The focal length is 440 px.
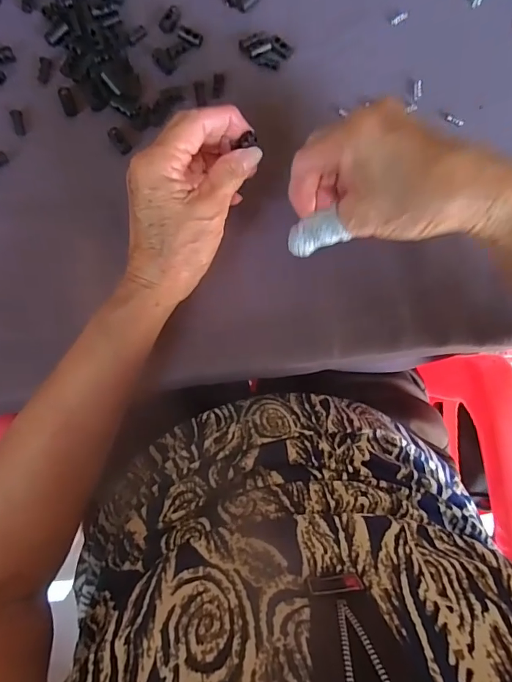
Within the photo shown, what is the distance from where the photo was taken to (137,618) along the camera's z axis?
20.4 centimetres

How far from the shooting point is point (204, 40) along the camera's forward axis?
1.120 ft

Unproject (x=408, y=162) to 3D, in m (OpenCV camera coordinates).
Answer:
(0.081, -0.095, 0.235)

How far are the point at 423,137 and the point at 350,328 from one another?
0.461 ft

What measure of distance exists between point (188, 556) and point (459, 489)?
0.239m

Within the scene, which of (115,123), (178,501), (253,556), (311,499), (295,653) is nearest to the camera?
(295,653)

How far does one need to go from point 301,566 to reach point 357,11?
410mm

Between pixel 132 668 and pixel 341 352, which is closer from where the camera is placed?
pixel 132 668

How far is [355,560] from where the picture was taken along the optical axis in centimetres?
22.4

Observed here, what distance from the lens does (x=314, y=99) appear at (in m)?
0.343

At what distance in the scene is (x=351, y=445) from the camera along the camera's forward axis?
0.317 metres

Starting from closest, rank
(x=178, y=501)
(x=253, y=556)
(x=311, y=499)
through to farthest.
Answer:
1. (x=253, y=556)
2. (x=311, y=499)
3. (x=178, y=501)

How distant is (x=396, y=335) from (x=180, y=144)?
20.4 cm

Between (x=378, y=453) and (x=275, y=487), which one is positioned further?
(x=378, y=453)

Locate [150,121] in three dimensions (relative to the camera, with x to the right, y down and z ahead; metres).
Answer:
(-0.079, -0.165, 0.332)

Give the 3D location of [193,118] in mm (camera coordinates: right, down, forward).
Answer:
(-38, -133, 265)

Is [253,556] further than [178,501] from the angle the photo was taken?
No

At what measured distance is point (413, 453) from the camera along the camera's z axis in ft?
1.125

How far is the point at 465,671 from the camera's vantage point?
166 millimetres

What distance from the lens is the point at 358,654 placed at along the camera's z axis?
0.172 metres

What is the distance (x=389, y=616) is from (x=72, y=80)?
1.300ft

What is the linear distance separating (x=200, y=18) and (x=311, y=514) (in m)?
0.369

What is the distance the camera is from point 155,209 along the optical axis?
0.261 m
